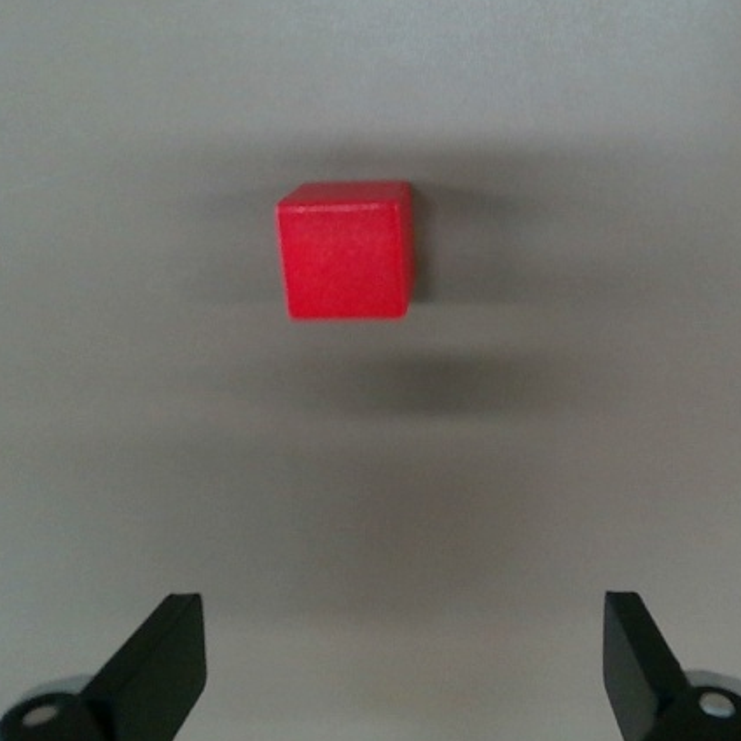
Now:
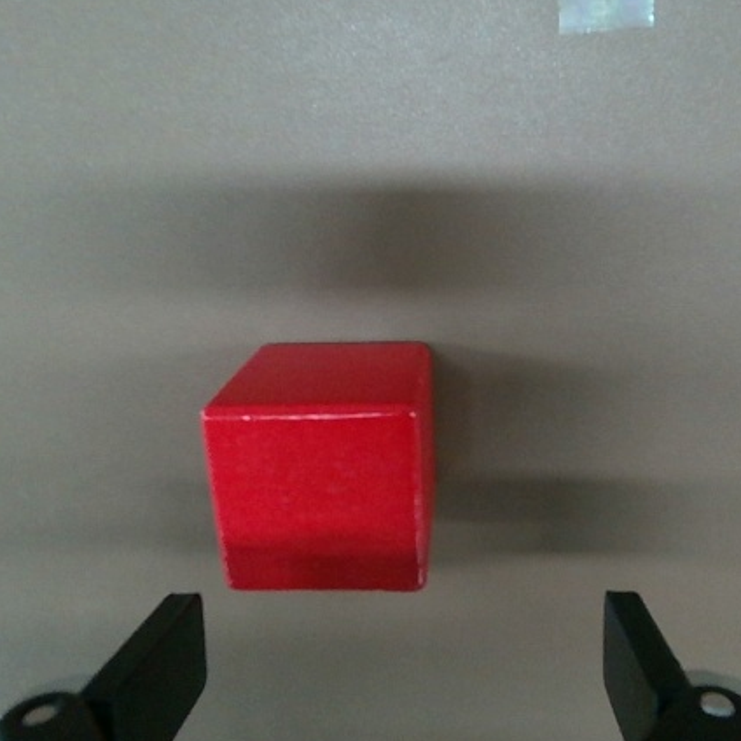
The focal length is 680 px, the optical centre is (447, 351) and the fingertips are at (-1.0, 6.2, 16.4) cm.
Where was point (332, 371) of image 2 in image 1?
[349, 192]
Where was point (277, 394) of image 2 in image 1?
[317, 199]
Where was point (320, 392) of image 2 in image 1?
[343, 197]
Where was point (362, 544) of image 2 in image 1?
[367, 287]
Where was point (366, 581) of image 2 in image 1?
[369, 310]
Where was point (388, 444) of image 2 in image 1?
[382, 225]
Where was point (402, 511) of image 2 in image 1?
[391, 266]
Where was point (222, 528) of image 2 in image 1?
[286, 280]
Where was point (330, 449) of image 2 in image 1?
[348, 228]
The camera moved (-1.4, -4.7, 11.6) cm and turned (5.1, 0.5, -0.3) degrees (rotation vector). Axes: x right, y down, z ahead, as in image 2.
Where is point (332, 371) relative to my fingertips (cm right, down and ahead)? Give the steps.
In image 1: (349, 192)
Lens distortion: small
Without the rotation = (349, 192) rotated by (-5.1, -0.5, 0.3) degrees = (345, 254)
Disparity in y = 254 - 371 = -117 px
Pixels from centre = 254 - 351 = -97 px
Depth = (focal length * move down - pixels from centre * move ahead) / disparity = (680 * (-4.7) - (-97) * 11.6) / (-117) = (-3196 - (-1125.2)) / (-117) = -2070.8 / (-117) = 17.7 cm
Right of the camera = (x - centre x) * depth / focal length = (332 - 447) * 17.7 / 680 = -3.0 cm
Down from the camera = (y - centre y) * depth / focal length = (371 - 351) * 17.7 / 680 = 0.5 cm
Offset = (right, down, depth) - fingertips = (-3.0, 0.5, 17.7) - (-1.0, 6.2, 16.4) = (-2.0, -5.7, 1.3) cm
Would closing now pinch that exact spot? no
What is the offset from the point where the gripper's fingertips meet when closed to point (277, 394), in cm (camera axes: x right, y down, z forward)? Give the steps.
In image 1: (317, 199)
Lens distortion: small
Without the rotation = (317, 199) rotated by (-5.1, -0.5, 0.3) degrees = (314, 261)
Disparity in y = 261 - 394 = -133 px
Pixels from centre = 261 - 351 = -90 px
Depth = (focal length * move down - pixels from centre * move ahead) / disparity = (680 * (-4.7) - (-90) * 11.6) / (-133) = (-3196 - (-1044)) / (-133) = -2152 / (-133) = 16.2 cm
Right of the camera = (x - centre x) * depth / focal length = (277 - 447) * 16.2 / 680 = -4.0 cm
Down from the camera = (y - centre y) * depth / focal length = (394 - 351) * 16.2 / 680 = 1.0 cm
Offset = (right, down, depth) - fingertips = (-4.0, 1.0, 16.2) - (-1.0, 6.2, 16.4) = (-3.0, -5.2, -0.2) cm
Would closing now pinch that exact spot? no
